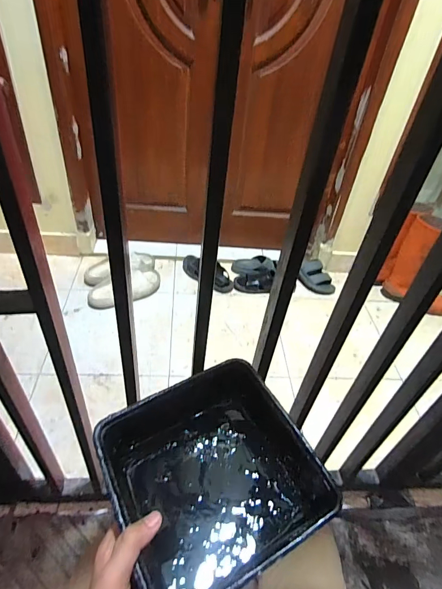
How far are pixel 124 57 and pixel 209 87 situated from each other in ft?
0.998

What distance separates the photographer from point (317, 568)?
2.224 feet

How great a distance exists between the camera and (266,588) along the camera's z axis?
2.177 ft

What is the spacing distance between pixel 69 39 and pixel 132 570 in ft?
4.787

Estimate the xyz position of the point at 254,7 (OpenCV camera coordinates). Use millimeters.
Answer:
(106, -911, 1171)

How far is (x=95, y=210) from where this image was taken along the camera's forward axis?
1579 mm

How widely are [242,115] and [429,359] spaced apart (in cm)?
111.5

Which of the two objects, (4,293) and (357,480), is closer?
(4,293)

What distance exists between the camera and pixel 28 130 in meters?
1.286

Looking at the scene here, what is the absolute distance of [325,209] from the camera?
5.217ft

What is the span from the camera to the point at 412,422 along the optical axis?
2.506 feet

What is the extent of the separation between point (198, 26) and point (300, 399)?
1230mm

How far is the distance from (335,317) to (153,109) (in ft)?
3.954

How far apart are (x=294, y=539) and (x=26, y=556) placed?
0.814 metres

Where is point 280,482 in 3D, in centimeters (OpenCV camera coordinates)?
(6.8, 21.5, 41.0)

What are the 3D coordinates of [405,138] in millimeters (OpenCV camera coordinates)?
(187, -158, 372)

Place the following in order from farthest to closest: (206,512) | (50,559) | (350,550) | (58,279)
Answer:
(58,279) → (350,550) → (50,559) → (206,512)

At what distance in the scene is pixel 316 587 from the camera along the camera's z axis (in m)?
0.654

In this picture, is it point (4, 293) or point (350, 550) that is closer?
point (4, 293)

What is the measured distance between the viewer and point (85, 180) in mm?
1485

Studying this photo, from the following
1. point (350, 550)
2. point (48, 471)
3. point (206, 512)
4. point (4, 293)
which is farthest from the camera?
point (350, 550)

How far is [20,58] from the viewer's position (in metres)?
1.157

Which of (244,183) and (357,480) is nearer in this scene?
(357,480)
